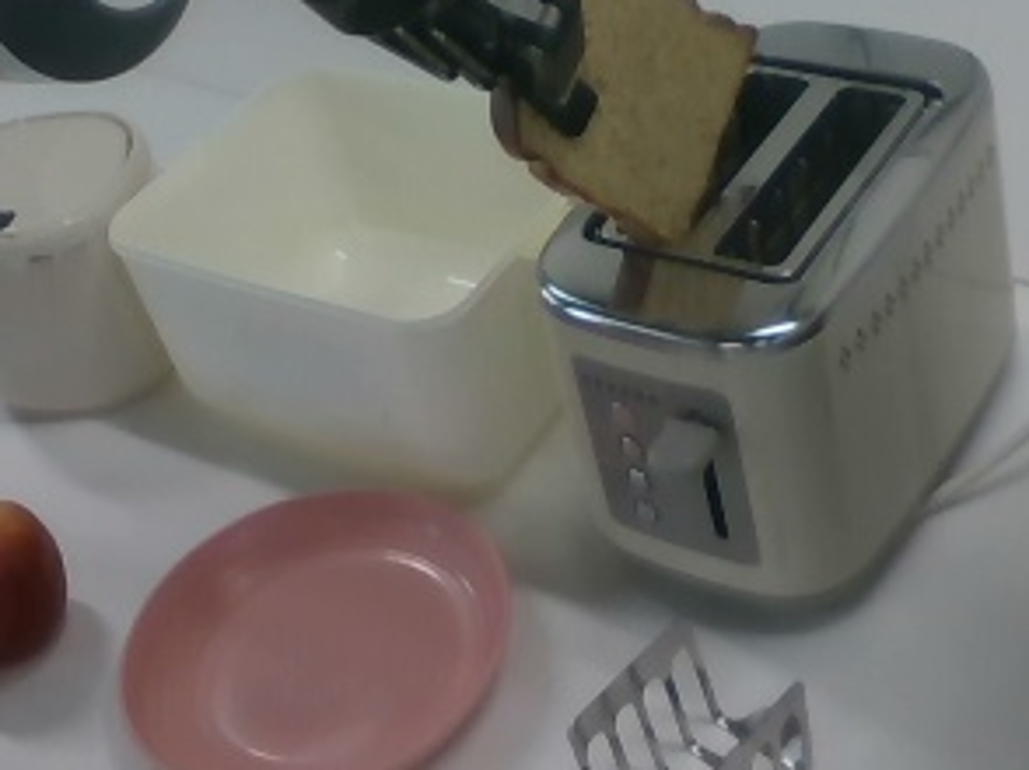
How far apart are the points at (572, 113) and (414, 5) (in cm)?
12.2
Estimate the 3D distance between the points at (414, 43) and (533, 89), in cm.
5.4
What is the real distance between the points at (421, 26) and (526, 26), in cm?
5.5
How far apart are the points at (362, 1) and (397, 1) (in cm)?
1.4
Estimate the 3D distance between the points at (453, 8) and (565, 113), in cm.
10.1
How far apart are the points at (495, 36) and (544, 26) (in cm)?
3.2
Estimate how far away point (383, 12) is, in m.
0.826
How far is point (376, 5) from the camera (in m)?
0.823
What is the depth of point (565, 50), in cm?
85.9
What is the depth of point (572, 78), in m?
0.914
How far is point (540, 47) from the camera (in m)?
0.838
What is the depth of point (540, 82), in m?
0.880
